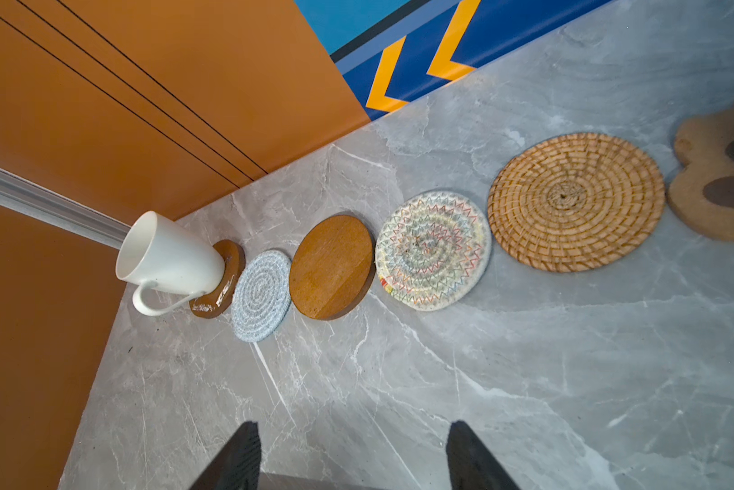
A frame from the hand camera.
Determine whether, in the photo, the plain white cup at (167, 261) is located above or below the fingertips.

The plain white cup at (167, 261) appears above the fingertips in the photo.

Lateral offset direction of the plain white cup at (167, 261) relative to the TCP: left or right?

Going by the photo, left.

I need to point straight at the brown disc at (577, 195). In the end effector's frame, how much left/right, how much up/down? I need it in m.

Move 0.163 meters to the right and 0.029 meters up.

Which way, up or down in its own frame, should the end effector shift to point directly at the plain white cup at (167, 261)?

Move down.

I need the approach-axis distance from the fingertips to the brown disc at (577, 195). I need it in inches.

About 6.1 inches.

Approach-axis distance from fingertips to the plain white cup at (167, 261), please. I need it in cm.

About 25.4 centimeters along the axis.

